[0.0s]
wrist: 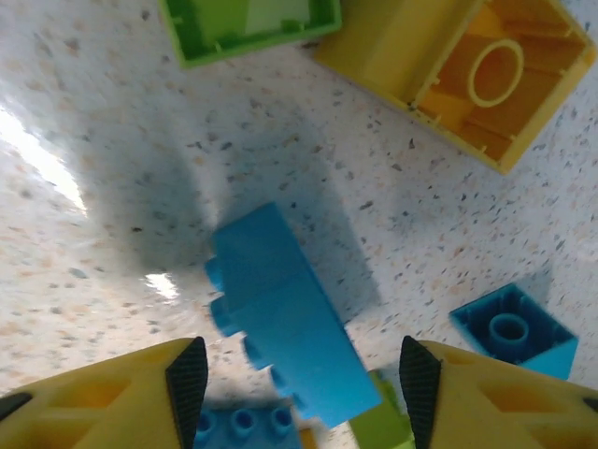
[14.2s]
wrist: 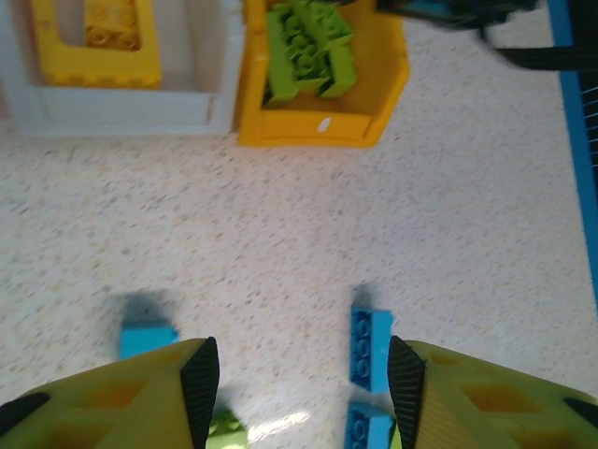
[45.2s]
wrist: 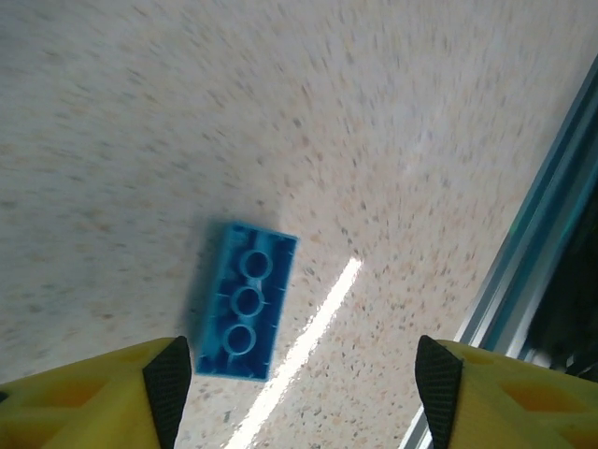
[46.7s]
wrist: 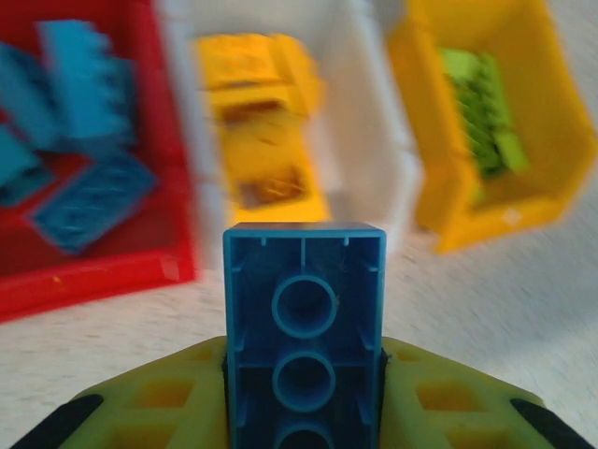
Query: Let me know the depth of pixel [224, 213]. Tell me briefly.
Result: Depth: 17.7 cm.
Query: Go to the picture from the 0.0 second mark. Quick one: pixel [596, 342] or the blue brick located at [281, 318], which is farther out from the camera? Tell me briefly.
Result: The more distant is pixel [596, 342].
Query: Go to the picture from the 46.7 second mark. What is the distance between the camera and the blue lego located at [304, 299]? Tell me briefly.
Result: 8.3 cm, roughly.
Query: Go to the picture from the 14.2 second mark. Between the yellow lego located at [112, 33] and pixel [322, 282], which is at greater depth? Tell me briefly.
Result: The farther one is pixel [322, 282].
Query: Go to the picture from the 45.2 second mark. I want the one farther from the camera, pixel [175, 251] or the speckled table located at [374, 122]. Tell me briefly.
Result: Probably the speckled table located at [374, 122].
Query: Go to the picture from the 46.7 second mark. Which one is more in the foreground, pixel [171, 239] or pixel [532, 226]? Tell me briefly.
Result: The nearer one is pixel [171, 239].
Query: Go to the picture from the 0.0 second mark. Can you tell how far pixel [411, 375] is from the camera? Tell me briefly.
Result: Maybe 8.2 cm.
